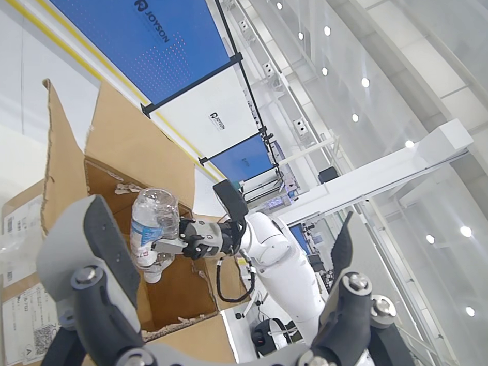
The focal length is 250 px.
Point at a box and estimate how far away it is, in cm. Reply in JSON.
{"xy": [128, 149], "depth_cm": 39.5}
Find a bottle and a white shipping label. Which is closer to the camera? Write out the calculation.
Bottle: pixel (156, 219), depth ≈ 34.5 cm
White shipping label: pixel (29, 319), depth ≈ 27.4 cm
Compare the depths: 27.4 < 34.5
Closer: white shipping label
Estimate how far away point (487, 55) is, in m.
4.758
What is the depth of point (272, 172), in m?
5.119
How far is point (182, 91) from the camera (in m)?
2.574
